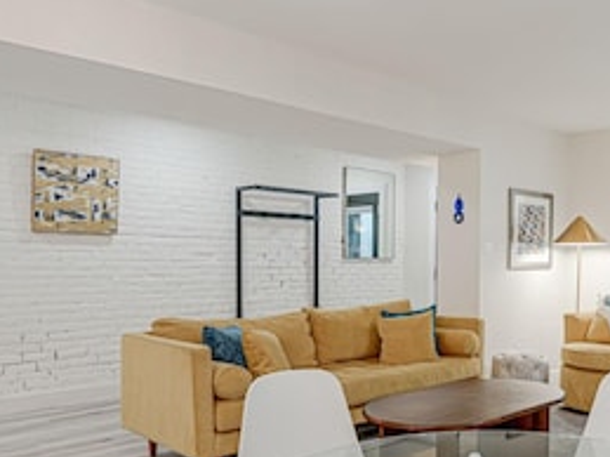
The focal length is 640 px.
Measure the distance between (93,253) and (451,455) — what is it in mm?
4027

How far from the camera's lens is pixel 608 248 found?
5.71m

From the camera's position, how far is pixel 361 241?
6984 millimetres

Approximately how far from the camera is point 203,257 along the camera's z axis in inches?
236

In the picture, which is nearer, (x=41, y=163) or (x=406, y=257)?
(x=41, y=163)

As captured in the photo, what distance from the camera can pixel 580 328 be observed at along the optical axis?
4.99 metres

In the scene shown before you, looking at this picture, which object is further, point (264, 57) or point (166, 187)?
point (166, 187)

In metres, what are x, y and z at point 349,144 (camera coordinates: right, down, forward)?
(0.40, -0.65, 5.14)

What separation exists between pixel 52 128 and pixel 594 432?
15.3 feet

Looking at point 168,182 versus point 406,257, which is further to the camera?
point 406,257

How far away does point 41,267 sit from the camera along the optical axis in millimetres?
5260

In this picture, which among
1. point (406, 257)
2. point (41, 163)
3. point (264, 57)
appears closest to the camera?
point (264, 57)

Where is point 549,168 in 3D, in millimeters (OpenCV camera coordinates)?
(2399, -583, 5915)

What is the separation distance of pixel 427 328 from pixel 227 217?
2.39 metres

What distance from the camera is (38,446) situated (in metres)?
4.15

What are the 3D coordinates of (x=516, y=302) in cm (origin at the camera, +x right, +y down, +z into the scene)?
(196, 68, 556)

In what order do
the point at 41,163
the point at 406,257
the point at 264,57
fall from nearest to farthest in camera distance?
the point at 264,57 → the point at 41,163 → the point at 406,257

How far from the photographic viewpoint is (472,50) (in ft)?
12.7

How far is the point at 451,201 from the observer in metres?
5.51

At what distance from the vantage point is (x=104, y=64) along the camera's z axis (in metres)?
3.38

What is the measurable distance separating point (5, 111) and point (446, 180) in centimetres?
340

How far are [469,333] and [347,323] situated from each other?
36.1 inches

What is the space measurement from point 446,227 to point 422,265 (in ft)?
6.33
